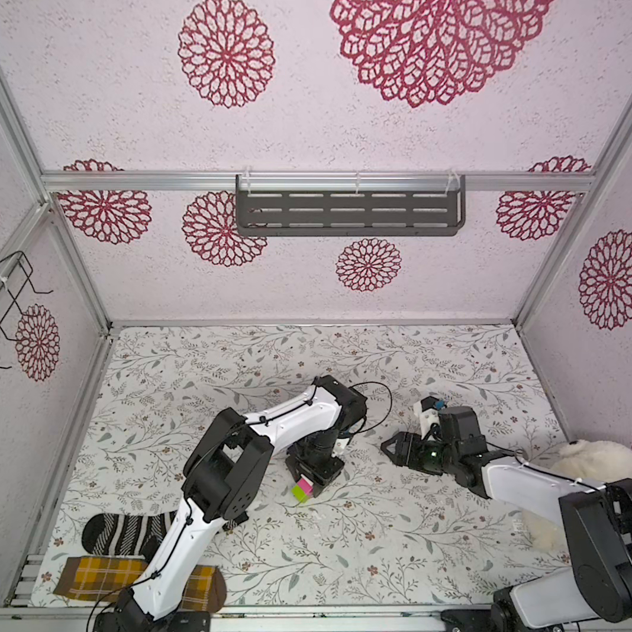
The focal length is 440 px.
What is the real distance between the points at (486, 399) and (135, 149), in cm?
97.7
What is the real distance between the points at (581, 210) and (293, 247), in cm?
65.8
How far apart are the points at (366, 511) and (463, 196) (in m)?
0.69
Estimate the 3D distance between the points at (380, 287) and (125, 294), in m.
0.70
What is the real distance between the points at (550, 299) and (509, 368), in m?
0.22
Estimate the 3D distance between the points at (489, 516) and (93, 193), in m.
1.09
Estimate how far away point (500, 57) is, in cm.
79.1
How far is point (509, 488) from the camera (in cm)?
62.0
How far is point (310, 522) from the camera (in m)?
0.88
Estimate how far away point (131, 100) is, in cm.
84.0
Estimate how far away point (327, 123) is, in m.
0.87
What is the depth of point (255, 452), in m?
0.57
